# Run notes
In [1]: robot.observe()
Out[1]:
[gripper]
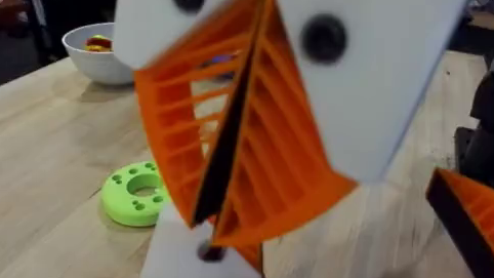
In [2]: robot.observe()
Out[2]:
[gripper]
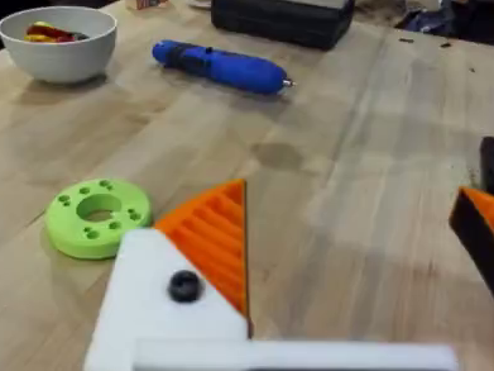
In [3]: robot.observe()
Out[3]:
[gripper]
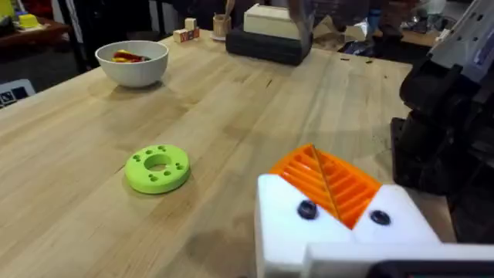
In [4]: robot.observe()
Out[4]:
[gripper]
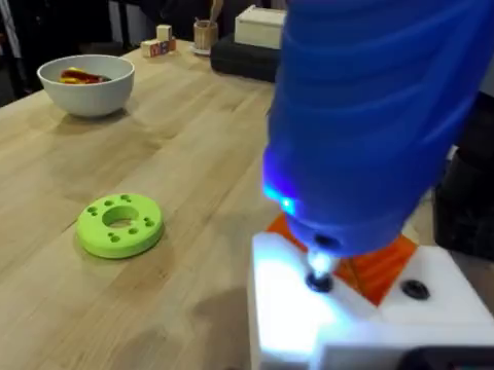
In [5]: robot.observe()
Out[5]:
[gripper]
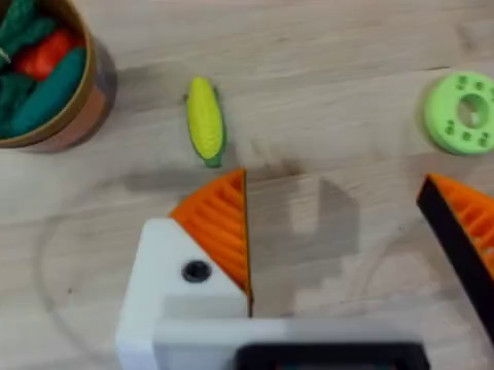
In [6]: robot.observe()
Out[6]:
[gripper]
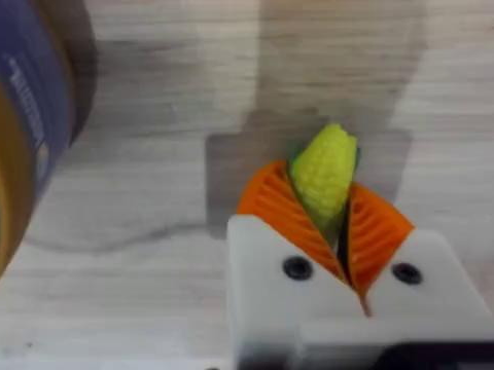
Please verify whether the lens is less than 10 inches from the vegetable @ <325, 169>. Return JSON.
{"answer": true}

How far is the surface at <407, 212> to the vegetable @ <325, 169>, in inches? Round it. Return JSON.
{"answer_in": 3}

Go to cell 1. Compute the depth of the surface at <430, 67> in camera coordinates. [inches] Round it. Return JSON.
{"answer_in": 3}

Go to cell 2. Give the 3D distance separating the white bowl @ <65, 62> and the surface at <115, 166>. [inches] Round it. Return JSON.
{"answer_in": 7}

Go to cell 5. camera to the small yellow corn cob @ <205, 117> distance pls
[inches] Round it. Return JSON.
{"answer_in": 15}

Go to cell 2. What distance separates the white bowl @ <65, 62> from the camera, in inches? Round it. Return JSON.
{"answer_in": 22}

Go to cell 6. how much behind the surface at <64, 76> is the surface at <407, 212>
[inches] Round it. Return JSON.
{"answer_in": 3}

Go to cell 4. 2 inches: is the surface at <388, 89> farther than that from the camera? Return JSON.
{"answer": true}

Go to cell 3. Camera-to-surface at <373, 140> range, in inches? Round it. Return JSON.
{"answer_in": 20}

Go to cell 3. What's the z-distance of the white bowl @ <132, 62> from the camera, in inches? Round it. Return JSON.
{"answer_in": 24}

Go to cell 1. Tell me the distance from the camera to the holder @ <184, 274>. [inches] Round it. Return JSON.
{"answer_in": 5}

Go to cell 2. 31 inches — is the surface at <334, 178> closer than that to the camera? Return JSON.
{"answer": true}

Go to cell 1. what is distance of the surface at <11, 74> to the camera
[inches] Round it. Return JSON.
{"answer_in": 107}

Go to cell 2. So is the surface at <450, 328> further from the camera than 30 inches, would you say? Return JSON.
{"answer": false}

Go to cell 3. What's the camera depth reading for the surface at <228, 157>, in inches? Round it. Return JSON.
{"answer_in": 18}

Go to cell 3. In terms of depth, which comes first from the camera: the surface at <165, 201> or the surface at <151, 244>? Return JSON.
{"answer": "surface at <151, 244>"}

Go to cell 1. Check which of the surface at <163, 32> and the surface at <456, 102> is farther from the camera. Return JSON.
{"answer": "surface at <456, 102>"}

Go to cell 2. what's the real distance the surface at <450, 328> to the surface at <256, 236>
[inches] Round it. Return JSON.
{"answer_in": 7}

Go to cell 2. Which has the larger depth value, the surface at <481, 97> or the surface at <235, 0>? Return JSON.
{"answer": "surface at <235, 0>"}

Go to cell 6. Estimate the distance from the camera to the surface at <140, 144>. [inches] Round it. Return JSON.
{"answer_in": 8}

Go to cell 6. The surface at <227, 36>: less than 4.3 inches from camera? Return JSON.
{"answer": false}

